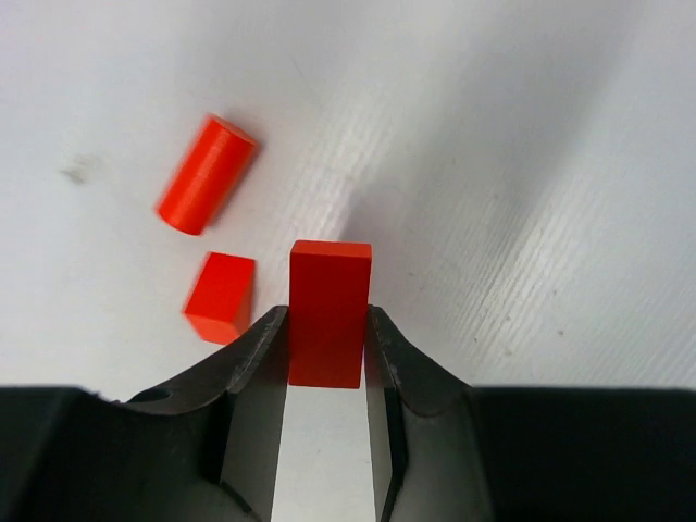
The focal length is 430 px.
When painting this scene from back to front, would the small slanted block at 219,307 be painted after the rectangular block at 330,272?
no

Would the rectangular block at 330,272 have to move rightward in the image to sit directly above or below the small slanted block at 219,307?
no

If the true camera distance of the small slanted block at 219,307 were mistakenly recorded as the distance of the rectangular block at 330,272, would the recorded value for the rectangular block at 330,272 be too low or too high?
too high

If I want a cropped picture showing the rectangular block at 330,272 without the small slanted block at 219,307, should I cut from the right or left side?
left

